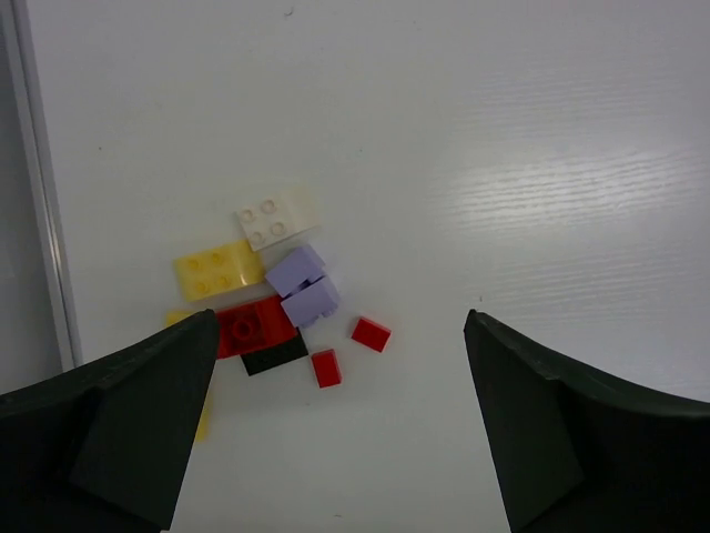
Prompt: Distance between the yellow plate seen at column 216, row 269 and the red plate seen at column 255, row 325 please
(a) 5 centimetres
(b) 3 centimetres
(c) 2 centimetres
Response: (a)

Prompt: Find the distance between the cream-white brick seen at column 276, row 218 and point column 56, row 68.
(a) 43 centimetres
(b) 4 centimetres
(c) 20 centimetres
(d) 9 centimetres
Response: (c)

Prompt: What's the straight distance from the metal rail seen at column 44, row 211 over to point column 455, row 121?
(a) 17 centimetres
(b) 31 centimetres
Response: (b)

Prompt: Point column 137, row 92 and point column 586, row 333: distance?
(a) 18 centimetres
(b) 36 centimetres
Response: (b)

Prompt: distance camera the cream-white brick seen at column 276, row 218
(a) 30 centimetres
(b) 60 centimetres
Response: (a)

